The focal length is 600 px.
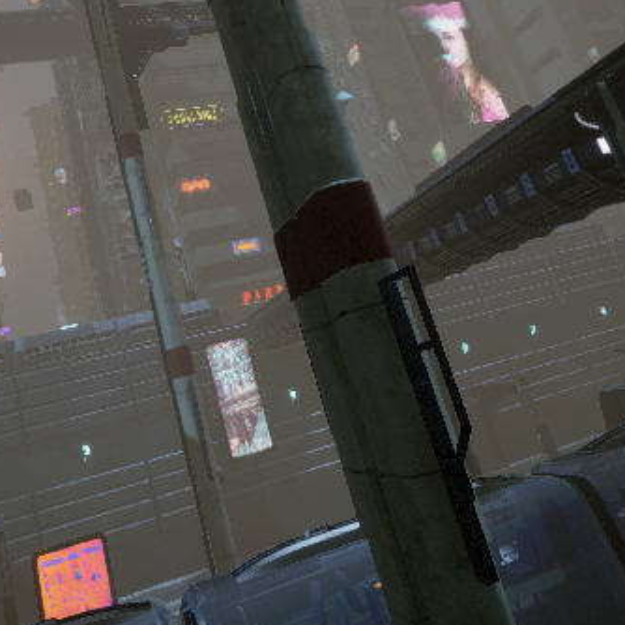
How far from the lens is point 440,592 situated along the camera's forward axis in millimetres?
7717

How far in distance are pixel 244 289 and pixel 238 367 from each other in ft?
49.8

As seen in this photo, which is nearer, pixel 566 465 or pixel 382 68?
pixel 566 465

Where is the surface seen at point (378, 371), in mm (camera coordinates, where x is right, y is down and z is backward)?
(744, 659, -7707)

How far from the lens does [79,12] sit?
136 feet

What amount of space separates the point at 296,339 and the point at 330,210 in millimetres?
26247

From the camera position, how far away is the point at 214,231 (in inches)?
1872

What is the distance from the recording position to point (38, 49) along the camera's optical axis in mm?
43041

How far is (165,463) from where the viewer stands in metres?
33.4

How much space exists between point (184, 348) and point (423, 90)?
46.7 meters

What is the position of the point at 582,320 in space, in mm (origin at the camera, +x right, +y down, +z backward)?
(18282, 114, -45920)

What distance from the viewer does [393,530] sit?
8628mm

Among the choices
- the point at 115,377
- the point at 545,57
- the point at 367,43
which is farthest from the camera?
the point at 545,57

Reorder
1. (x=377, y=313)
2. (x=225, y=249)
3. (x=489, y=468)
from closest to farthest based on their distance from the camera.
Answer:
(x=377, y=313) → (x=489, y=468) → (x=225, y=249)

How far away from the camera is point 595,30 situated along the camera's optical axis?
79.0 meters

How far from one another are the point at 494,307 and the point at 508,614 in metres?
37.2

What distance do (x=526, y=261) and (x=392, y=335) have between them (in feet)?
131

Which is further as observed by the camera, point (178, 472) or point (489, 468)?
point (489, 468)

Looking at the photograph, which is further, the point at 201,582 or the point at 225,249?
the point at 225,249

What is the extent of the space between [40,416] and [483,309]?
2884 centimetres

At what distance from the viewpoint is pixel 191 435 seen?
21970 mm

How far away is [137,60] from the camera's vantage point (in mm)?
24944

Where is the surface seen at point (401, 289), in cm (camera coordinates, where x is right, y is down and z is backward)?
(108, -35, -802)
